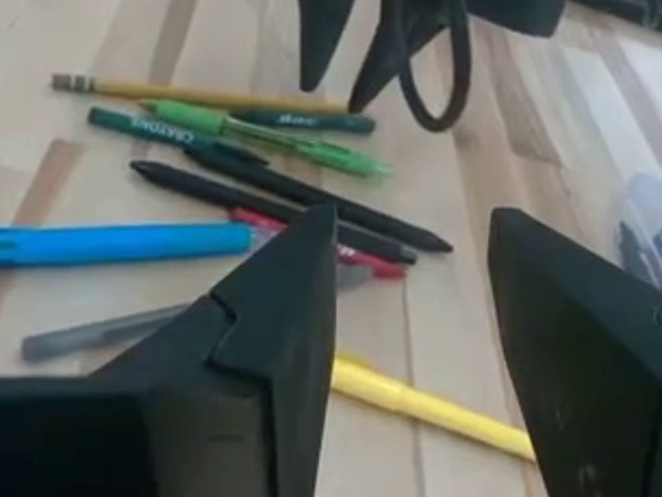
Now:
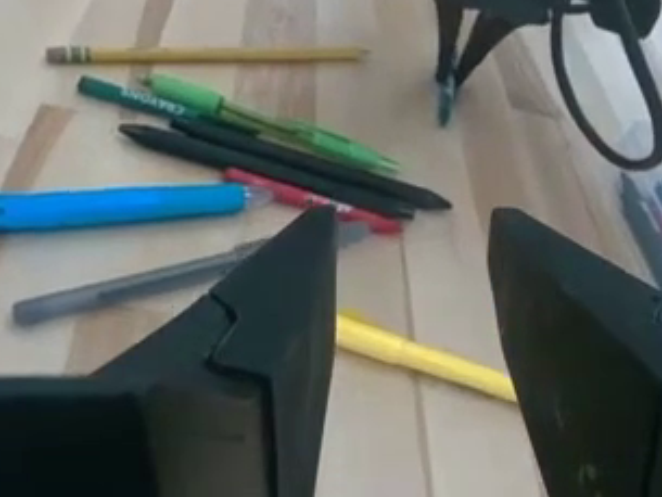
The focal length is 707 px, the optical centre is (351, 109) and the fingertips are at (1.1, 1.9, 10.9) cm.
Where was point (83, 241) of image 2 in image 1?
[92, 278]
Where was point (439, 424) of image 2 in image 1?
[436, 470]
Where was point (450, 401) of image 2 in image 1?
[448, 449]
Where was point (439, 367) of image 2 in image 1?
[438, 415]
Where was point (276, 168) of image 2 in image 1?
[281, 205]
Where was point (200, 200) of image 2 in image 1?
[207, 240]
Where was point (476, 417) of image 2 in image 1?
[473, 466]
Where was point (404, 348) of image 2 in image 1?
[404, 394]
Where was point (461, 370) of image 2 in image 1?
[459, 417]
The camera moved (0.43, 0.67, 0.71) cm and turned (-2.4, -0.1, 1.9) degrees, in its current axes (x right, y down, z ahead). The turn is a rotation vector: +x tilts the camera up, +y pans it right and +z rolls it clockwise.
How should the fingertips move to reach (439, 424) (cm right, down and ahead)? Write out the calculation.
Match in image 1: (436, 470)
Lens distortion: small
Without the rotation = (436, 470) rotated by (2.4, 0.1, -1.9) degrees = (447, 431)
Disparity in x = 447 - 439 = 8 px, too small to triangulate
Estimated depth: about 26.9 cm
Right of the camera = (x - centre x) * depth / focal length = (439 - 351) * 26.9 / 707 = 3.3 cm
Down from the camera = (y - centre y) * depth / focal length = (424 - 109) * 26.9 / 707 = 12.0 cm
From the fingertips = (right, down, depth) - fingertips = (3.3, 12.0, 26.9) - (1.1, 1.9, 10.9) = (2.2, 10.1, 16.0) cm
Between the fingers? no
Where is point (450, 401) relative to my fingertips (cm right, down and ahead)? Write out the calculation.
Match in image 1: (448, 449)
Lens distortion: small
Without the rotation = (448, 449) rotated by (2.4, 0.1, -1.9) degrees = (458, 410)
Disparity in y = 410 - 401 = 9 px, too small to triangulate
Estimated depth: about 27.9 cm
Right of the camera = (x - centre x) * depth / focal length = (450 - 351) * 27.9 / 707 = 3.9 cm
Down from the camera = (y - centre y) * depth / focal length = (401 - 109) * 27.9 / 707 = 11.5 cm
From the fingertips = (right, down, depth) - fingertips = (3.9, 11.5, 27.9) - (1.1, 1.9, 10.9) = (2.8, 9.6, 17.0) cm
Between the fingers? no
